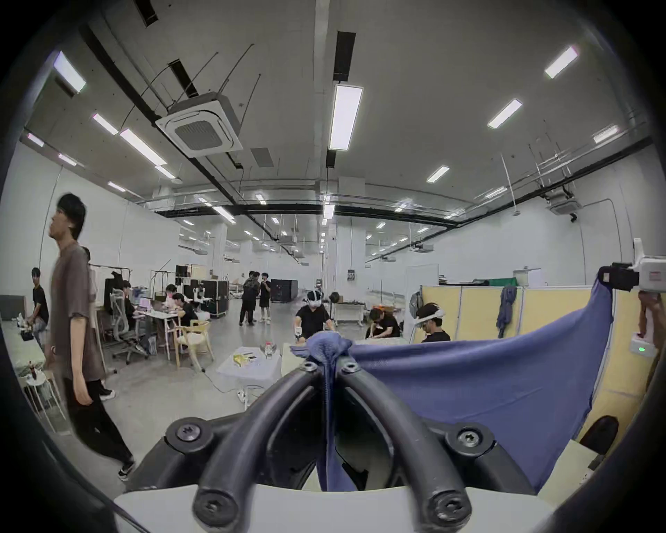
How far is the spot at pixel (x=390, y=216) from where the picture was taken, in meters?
about 6.212 meters
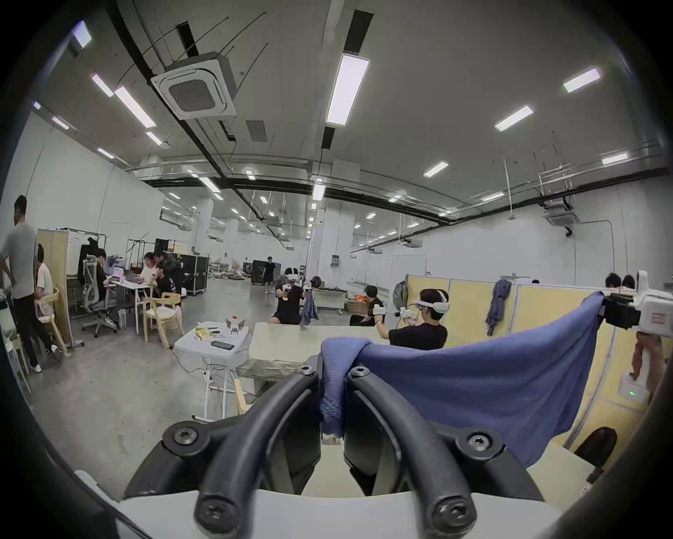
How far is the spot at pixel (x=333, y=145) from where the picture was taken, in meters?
about 5.583 meters
